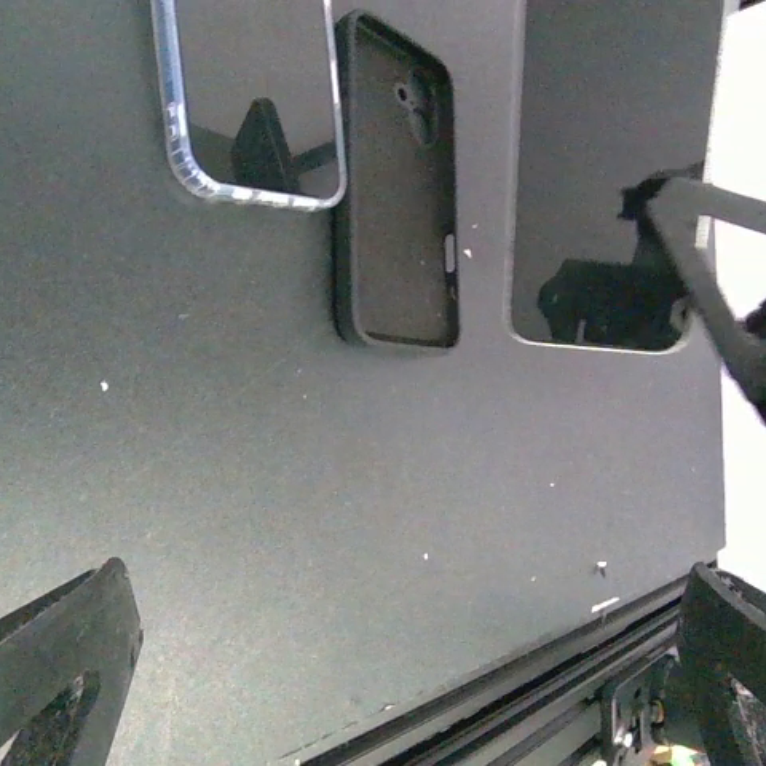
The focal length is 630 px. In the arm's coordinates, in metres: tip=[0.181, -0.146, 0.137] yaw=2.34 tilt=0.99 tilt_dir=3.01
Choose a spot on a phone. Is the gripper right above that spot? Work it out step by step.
Phone: pixel (248, 67)
Going straight down, the gripper lands at: (61, 529)
Offset right in the picture ≈ 0.049 m
Offset up in the picture ≈ 0.161 m
Picture right, in the arm's axes = (cos(yaw), sin(yaw)) = (cos(2.34), sin(2.34)) = (-0.696, 0.718)
Picture up, in the arm's axes = (-sin(yaw), cos(yaw)) = (-0.718, -0.696)
Move = offset right × picture right + offset up × picture up = 0.049 × (-0.696, 0.718) + 0.161 × (-0.718, -0.696) = (-0.150, -0.077) m
Target = tip + move = (0.181, -0.146) + (-0.150, -0.077) = (0.031, -0.223) m
Length of the move = √((-0.150)² + (-0.077)²) = 0.169 m
Lined up (within 0.02 m)? 0.169 ≥ 0.02, so no
